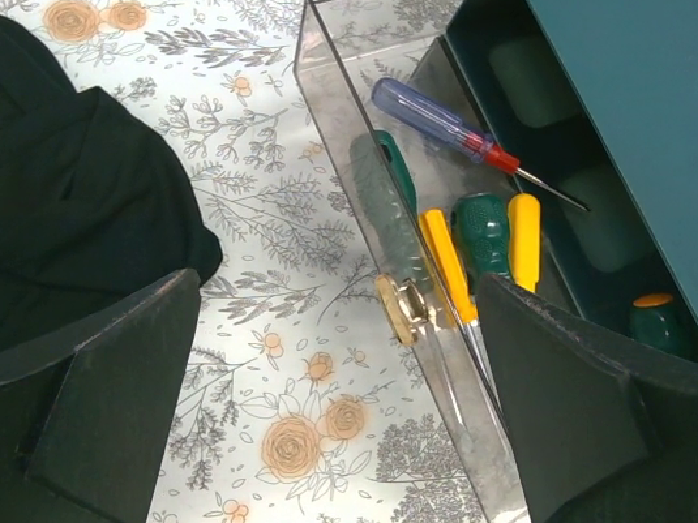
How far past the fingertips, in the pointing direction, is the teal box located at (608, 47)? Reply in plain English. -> 17.9 centimeters.
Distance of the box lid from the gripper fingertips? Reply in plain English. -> I'd put it at 28.3 centimeters.
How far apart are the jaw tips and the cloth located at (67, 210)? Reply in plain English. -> The cloth is 23.0 centimeters away.
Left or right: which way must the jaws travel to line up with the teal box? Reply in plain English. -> Going by the photo, right.
